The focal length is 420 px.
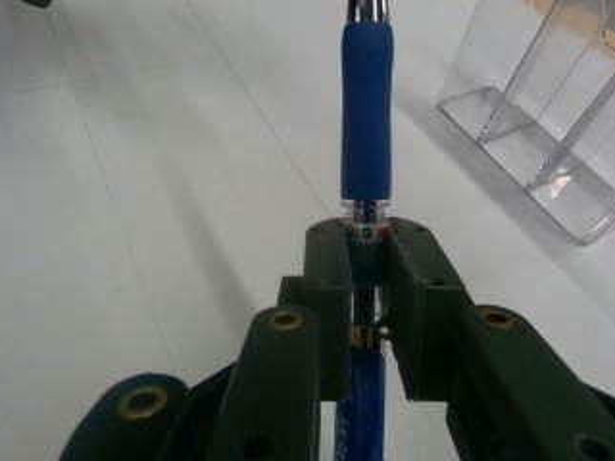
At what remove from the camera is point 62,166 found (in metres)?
0.212

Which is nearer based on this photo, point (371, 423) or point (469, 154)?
point (371, 423)

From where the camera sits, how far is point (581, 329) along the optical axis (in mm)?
187

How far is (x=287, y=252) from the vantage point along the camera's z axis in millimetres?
196

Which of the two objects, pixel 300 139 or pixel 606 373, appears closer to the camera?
pixel 606 373

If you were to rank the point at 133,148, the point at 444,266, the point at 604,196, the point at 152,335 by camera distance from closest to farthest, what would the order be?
1. the point at 444,266
2. the point at 152,335
3. the point at 604,196
4. the point at 133,148

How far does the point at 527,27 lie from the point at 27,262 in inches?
9.89

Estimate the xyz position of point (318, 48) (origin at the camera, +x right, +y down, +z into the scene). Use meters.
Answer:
(0.008, -0.129, 0.295)

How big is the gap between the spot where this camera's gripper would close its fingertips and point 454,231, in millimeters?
118

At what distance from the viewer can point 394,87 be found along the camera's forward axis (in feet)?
0.914

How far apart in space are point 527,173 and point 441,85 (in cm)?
9.5

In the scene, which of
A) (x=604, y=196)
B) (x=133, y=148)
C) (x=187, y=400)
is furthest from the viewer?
(x=133, y=148)

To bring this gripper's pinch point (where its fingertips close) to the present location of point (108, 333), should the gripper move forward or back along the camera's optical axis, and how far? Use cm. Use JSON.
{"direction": "forward", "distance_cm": 5.5}

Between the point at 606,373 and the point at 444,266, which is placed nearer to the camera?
the point at 444,266

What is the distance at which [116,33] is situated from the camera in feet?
0.920

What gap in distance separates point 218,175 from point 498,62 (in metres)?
0.160

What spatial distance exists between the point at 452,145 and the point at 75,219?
20.8 centimetres

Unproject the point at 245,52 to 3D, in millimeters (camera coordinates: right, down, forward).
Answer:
(-42, -120, 283)

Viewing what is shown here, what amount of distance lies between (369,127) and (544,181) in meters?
0.173

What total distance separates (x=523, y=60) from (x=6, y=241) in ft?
0.838

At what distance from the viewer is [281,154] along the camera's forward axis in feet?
0.761

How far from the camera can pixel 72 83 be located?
0.812 feet

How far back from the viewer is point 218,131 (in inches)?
9.35

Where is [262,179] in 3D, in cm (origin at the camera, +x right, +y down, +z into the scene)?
(-2.3, -2.7, 22.0)

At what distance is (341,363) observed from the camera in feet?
0.239

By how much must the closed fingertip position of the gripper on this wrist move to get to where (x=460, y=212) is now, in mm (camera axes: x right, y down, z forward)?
(68, -16, 108)

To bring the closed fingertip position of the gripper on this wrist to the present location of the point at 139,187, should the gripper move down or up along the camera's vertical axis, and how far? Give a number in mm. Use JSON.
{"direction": "up", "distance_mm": 28}
